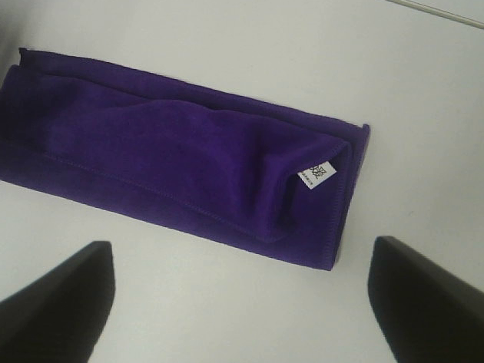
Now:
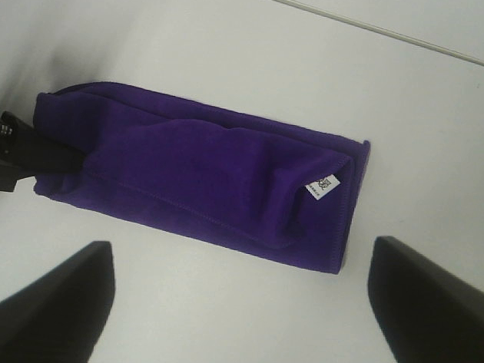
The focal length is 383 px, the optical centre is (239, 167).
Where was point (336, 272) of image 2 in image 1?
[330, 269]
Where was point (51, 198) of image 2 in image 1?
[21, 185]
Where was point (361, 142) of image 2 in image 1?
[360, 126]
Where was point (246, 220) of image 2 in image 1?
[233, 211]
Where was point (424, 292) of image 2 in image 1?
on the gripper
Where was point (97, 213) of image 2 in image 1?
[74, 202]
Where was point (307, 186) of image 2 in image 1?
[300, 173]
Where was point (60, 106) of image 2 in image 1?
[31, 85]
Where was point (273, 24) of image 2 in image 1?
out of view
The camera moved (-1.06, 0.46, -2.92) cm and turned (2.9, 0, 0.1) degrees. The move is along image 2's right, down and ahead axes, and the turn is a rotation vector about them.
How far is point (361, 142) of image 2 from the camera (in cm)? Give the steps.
In image 1: (360, 126)
Lens distortion: small
Corrected for the turn = (360, 126) rotated by (-2.9, 0, -0.1) degrees = (359, 145)
Shift in y = 145 - 142 = 3 px, too small to triangulate
Depth by eye ~ 32.9 cm
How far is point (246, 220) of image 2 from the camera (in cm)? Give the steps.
In image 1: (233, 211)
Lens distortion: small
Corrected for the turn = (233, 211) rotated by (-2.9, 0, -0.1) degrees = (233, 231)
Shift in x = 233 - 246 = -13 px
Pixels from centre = 233 - 239 = -6 px
Depth = (focal length * move right - pixels from centre * move ahead) / shift = (383 * (-1.06) - (-6) * (-2.92)) / (-13) = (-405.98 - 17.52) / (-13) = -423.5 / (-13) = 32.6 cm
